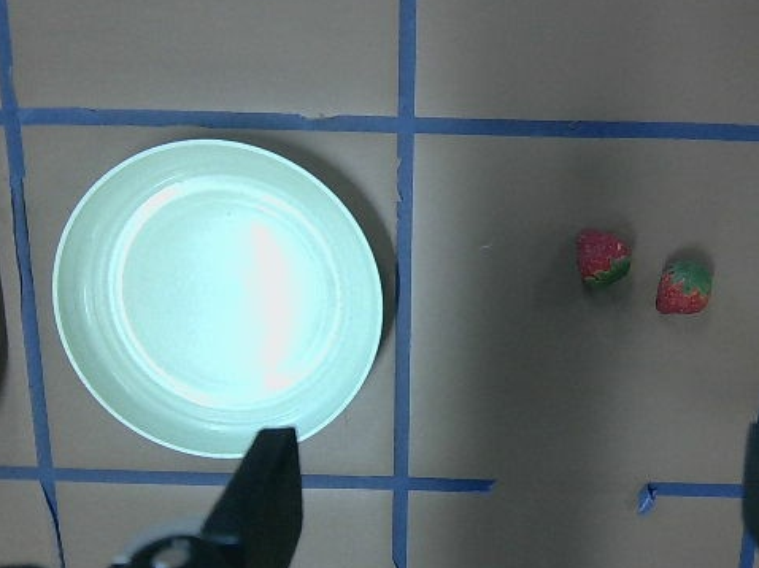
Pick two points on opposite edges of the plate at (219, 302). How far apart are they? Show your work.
Real span: about 19.8 cm
Edges: (61, 338), (372, 254)
Span in the image = sqrt((372 - 61)^2 + (338 - 254)^2) = 322 px
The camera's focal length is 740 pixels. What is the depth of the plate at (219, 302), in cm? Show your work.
Depth = focal length * real span / span in the image = 740 * 19.8 / 322 = 45.5 cm
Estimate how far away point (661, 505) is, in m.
0.499
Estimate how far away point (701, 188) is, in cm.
45.2
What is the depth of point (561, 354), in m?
0.476
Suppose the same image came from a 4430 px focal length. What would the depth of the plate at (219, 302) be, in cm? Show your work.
Depth = focal length * real span / span in the image = 4430 * 19.8 / 322 = 272.4 cm
